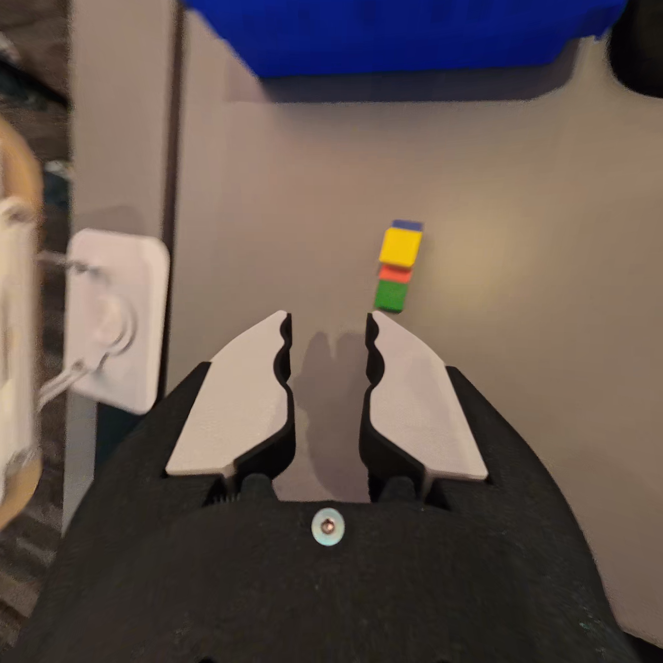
In camera coordinates, the spot at (388, 53) has a depth of 9.0 inches.
Looking through the camera, the spot at (440, 526) is about 2.0 inches away.
The distance between the lens and the white stand seen at (114, 315) is 14.0 inches.
The photo places the spot at (228, 354) at a depth of 3.8 inches.
The straight-line distance between the grey table seen at (502, 358) and the white stand seen at (114, 315) is 17.5 inches.
Along the camera's viewing axis, the spot at (291, 308) is 11.7 inches out.
